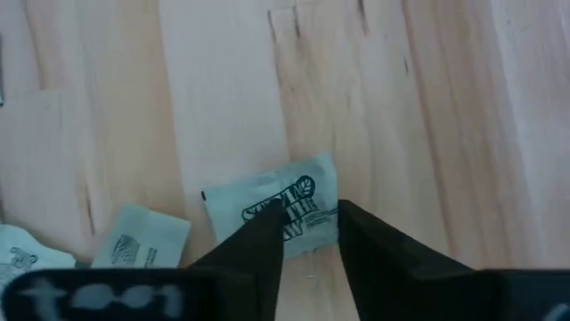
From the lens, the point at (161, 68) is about 10.0 centimeters away.
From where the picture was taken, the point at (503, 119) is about 10.1 centimeters away.
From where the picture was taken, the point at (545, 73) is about 10.1 centimeters away.
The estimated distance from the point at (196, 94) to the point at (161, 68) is 1.6 centimeters.
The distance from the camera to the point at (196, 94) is 9.9 centimeters.
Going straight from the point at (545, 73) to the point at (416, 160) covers 5.6 centimeters.
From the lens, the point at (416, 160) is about 10.1 centimeters away.
